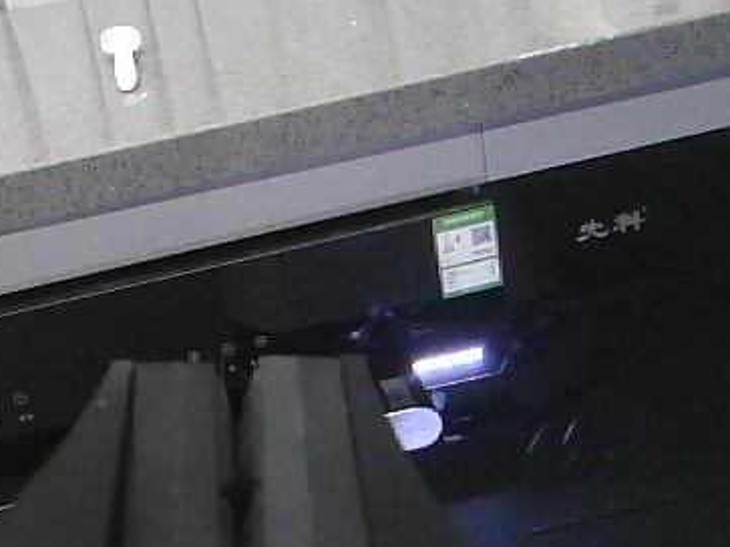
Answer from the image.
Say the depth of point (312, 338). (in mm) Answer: 732 mm
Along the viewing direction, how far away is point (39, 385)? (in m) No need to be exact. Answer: 0.70 m
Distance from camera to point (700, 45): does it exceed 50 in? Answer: no
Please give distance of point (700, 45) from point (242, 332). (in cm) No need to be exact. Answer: 37 cm
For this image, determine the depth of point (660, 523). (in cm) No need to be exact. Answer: 87 cm
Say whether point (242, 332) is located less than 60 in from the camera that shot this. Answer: yes
